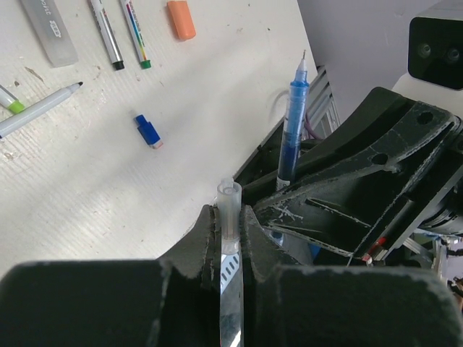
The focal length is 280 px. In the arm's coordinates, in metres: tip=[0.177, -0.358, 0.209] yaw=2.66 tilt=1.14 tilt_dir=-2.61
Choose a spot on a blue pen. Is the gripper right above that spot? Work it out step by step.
Blue pen: pixel (299, 86)
Going straight down, the gripper lands at: (86, 194)
Gap right in the picture ≈ 0.007 m
Gap up in the picture ≈ 0.060 m
Picture right, in the arm's axes = (cos(yaw), sin(yaw)) = (cos(2.66), sin(2.66)) = (-0.886, 0.463)
Picture up, in the arm's axes = (-sin(yaw), cos(yaw)) = (-0.463, -0.886)
Move = gap right × picture right + gap up × picture up = 0.007 × (-0.886, 0.463) + 0.060 × (-0.463, -0.886) = (-0.034, -0.050) m
New position = tip + move = (0.177, -0.358) + (-0.034, -0.050) = (0.143, -0.408) m
Length of the move = √((-0.034)² + (-0.050)²) = 0.060 m
Lined up (within 0.02 m)? 0.060 ≥ 0.02, so no
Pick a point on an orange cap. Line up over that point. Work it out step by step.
Orange cap: pixel (179, 10)
Going straight down, the gripper lands at: (86, 194)
Gap right in the picture ≈ 0.090 m
Gap up in the picture ≈ 0.212 m
Picture right, in the arm's axes = (cos(yaw), sin(yaw)) = (cos(2.66), sin(2.66)) = (-0.886, 0.463)
Picture up, in the arm's axes = (-sin(yaw), cos(yaw)) = (-0.463, -0.886)
Move = gap right × picture right + gap up × picture up = 0.090 × (-0.886, 0.463) + 0.212 × (-0.463, -0.886) = (-0.178, -0.146) m
New position = tip + move = (0.177, -0.358) + (-0.178, -0.146) = (-0.001, -0.504) m
Length of the move = √((-0.178)² + (-0.146)²) = 0.230 m
Lined up before the move (within 0.02 m)? 0.230 ≥ 0.02, so no
